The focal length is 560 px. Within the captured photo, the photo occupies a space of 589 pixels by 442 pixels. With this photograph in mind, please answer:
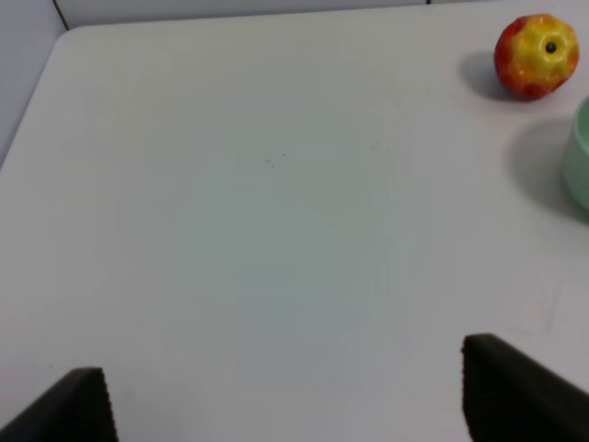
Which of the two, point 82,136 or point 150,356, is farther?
point 82,136

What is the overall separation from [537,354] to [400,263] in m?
0.103

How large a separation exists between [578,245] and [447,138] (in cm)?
13.3

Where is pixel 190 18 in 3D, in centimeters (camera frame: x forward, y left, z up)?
(60.6, 11.1, 21.3)

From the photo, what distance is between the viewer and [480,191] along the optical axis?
43.7 cm

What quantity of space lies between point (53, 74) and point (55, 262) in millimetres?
230

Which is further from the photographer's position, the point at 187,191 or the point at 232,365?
the point at 187,191

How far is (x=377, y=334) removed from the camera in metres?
0.367

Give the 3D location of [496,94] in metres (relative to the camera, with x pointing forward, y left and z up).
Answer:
(0.504, -0.181, 0.110)

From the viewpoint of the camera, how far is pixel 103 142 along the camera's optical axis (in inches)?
19.31

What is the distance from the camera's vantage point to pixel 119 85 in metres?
0.538

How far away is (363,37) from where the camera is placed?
56.6 cm

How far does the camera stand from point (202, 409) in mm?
342

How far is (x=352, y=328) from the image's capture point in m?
0.370

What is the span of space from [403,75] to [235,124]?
6.53 inches

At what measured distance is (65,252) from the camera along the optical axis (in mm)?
419

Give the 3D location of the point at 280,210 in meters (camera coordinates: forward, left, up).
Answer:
(0.434, 0.011, 0.005)

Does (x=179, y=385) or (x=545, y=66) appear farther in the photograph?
(x=545, y=66)

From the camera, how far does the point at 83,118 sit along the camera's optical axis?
0.510m

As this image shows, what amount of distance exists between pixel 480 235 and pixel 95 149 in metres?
0.324

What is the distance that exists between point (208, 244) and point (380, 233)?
129mm
